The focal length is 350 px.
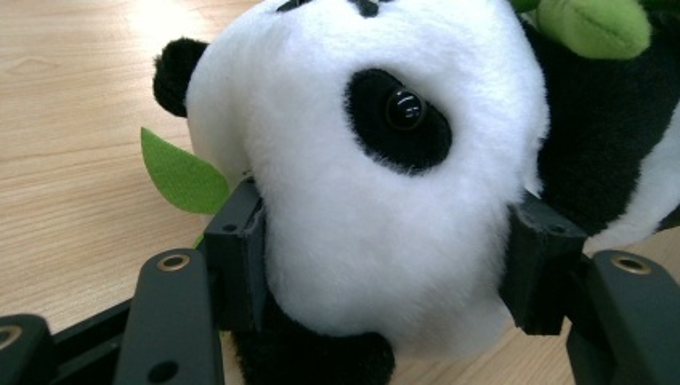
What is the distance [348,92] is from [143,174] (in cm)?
12.8

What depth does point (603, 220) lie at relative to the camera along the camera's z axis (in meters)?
0.090

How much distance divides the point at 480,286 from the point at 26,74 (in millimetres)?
228

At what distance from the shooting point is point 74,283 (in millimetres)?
125

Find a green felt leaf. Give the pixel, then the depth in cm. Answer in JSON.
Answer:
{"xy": [180, 172], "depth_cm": 11.0}

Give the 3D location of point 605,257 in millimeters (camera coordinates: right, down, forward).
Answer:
(49, 12, 64)

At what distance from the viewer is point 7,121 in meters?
0.157

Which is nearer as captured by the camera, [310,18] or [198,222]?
[310,18]

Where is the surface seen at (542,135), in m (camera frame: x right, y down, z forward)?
(0.051, -0.014, 0.087)

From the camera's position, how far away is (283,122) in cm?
7.2

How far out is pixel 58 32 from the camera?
0.199 m

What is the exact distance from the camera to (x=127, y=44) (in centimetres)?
20.8

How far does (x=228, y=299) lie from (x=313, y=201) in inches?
1.07

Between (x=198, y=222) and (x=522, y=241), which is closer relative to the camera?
(x=522, y=241)

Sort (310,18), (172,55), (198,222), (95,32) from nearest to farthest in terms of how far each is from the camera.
(310,18), (172,55), (198,222), (95,32)

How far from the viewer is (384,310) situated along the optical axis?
7.6 centimetres

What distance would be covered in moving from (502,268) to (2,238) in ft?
0.554

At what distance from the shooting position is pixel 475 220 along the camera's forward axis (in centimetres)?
7.7
